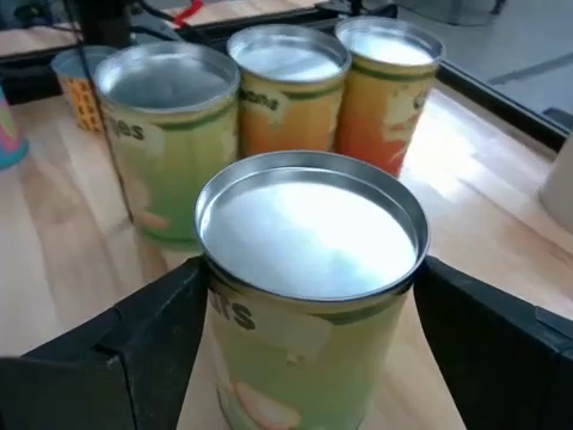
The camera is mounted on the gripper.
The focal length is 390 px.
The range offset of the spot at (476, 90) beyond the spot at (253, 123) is 26.1cm.
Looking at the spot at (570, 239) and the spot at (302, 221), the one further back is the spot at (570, 239).
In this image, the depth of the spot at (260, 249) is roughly 10.5cm.
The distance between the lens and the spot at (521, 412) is 6.6cm.
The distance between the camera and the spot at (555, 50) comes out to 265.0cm.
